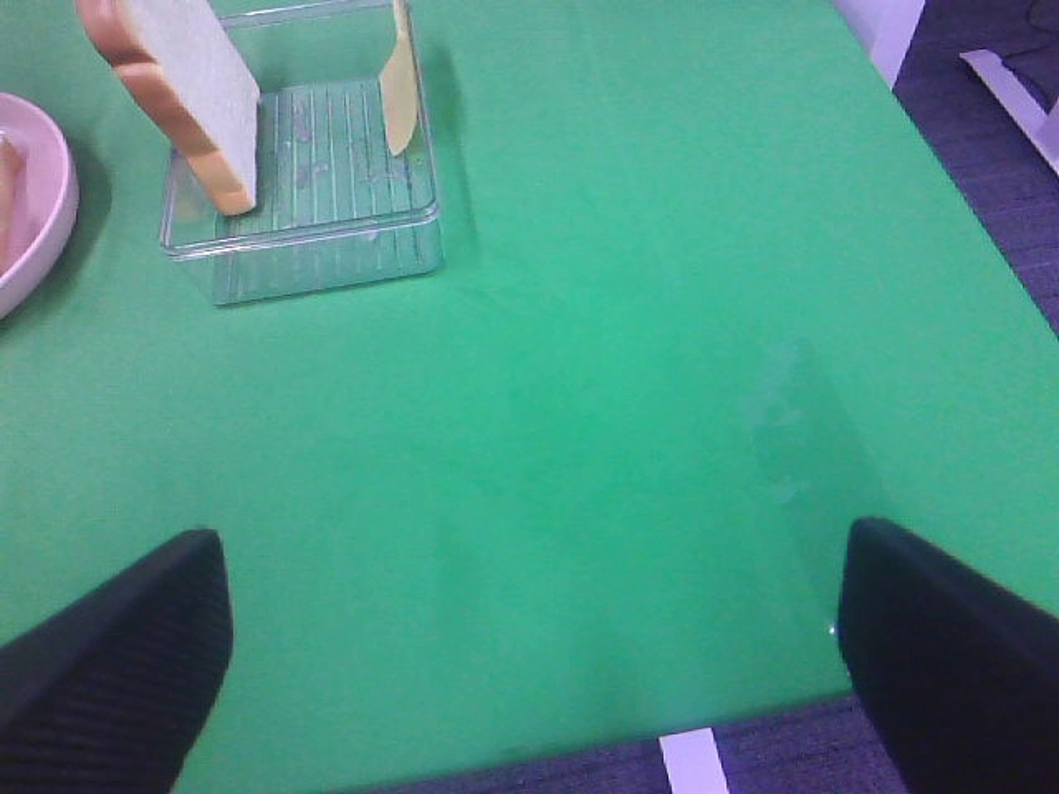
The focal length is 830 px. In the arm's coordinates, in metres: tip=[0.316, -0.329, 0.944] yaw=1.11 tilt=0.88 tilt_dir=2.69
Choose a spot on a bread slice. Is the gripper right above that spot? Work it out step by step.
Bread slice: pixel (167, 48)
Where the gripper would land: (525, 735)
Error right in the image ~ -0.167 m
Error up in the image ~ 0.291 m
Image right, in the arm's axes = (cos(yaw), sin(yaw)) = (cos(1.11), sin(1.11)) = (0.445, 0.896)
Image up, in the arm's axes = (-sin(yaw), cos(yaw)) = (-0.896, 0.445)
Move = error right * image right + error up * image up = -0.167 * (0.445, 0.896) + 0.291 * (-0.896, 0.445) = (-0.335, -0.020) m
Target = tip + move = (0.316, -0.329) + (-0.335, -0.020) = (-0.019, -0.349) m
Length of the move = sqrt((-0.335)**2 + (-0.020)**2) = 0.336 m
Lined up (within 0.02 m)? 0.336 >= 0.02, so no
